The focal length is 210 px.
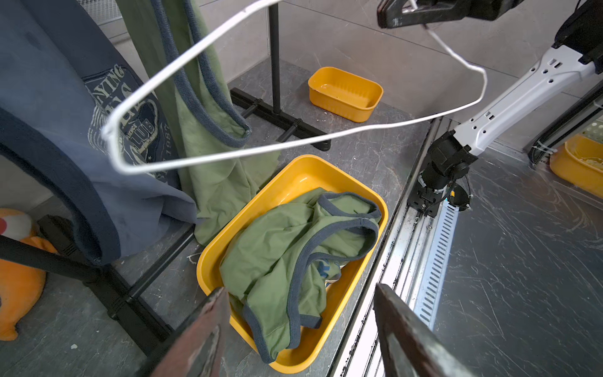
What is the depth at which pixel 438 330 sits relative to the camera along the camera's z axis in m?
0.393

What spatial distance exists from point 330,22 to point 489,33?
48.6 cm

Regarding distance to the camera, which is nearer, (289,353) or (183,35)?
(183,35)

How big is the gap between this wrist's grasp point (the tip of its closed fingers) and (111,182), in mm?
209

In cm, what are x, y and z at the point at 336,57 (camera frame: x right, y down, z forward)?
(14.2, -46.1, 84.7)

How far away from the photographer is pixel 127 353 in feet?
1.144

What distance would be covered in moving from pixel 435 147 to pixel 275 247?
16.12 inches

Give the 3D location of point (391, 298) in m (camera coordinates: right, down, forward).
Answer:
(0.035, 0.043, 0.082)

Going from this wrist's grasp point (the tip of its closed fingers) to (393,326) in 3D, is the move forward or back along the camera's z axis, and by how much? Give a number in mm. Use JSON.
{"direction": "back", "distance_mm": 21}

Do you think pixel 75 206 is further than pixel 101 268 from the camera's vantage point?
No

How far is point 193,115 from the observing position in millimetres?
230

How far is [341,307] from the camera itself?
0.338 metres

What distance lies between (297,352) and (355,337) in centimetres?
11.7

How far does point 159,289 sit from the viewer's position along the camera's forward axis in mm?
402

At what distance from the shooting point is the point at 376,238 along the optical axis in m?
0.375

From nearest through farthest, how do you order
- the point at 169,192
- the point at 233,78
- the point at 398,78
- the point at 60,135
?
the point at 60,135 → the point at 169,192 → the point at 398,78 → the point at 233,78

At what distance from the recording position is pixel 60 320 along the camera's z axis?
1.204 feet

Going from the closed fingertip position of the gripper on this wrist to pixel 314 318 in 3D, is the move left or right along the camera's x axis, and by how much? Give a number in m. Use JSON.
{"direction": "right", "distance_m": 0.023}

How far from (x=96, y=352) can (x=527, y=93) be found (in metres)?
0.832

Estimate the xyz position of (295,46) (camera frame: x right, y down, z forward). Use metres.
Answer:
(-0.025, -0.543, 0.913)

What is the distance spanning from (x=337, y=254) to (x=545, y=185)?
680 millimetres

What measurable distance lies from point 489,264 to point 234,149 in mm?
585

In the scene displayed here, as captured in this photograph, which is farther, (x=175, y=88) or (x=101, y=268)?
(x=101, y=268)

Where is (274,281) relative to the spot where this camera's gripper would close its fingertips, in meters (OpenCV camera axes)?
(-0.045, 0.109, 0.258)

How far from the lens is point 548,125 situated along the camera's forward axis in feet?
1.993

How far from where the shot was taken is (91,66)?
28.8 centimetres

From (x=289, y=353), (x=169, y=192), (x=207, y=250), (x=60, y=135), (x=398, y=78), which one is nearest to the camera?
(x=60, y=135)
